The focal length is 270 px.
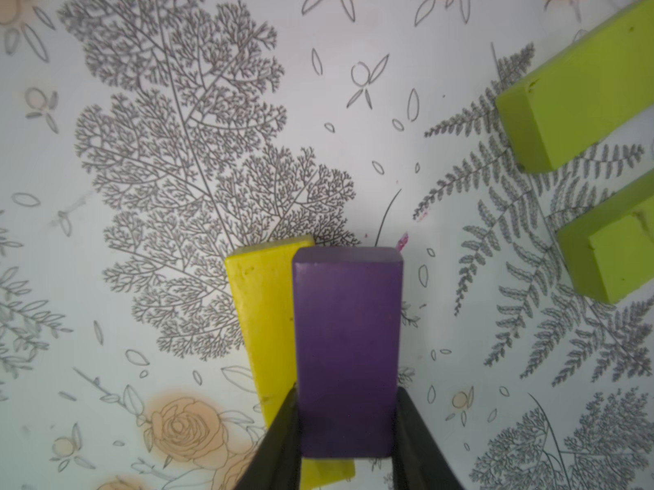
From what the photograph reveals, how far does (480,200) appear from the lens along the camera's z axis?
105 mm

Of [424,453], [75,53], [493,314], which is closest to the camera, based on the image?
[424,453]

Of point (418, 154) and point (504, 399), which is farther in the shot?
point (504, 399)

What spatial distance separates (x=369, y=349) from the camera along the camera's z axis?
0.076 metres

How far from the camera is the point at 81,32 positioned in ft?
0.287

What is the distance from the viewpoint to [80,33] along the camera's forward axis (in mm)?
87

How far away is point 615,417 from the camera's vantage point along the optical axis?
0.420ft

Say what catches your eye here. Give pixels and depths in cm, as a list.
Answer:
- purple block [348, 352]: 7.7 cm
- yellow block [262, 305]: 9.0 cm

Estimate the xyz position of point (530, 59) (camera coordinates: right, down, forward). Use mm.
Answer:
(75, -64, 98)

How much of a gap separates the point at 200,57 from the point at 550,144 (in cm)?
11.8

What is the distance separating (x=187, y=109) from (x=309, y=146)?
0.041m

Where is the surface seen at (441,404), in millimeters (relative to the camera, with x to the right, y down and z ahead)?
(51, 66, 118)

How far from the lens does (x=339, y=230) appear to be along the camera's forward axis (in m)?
0.102

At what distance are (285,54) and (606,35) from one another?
10.5cm

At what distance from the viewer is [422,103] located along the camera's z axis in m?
0.097

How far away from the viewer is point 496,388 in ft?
0.392

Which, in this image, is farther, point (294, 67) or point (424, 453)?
point (294, 67)

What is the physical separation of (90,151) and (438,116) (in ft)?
0.386
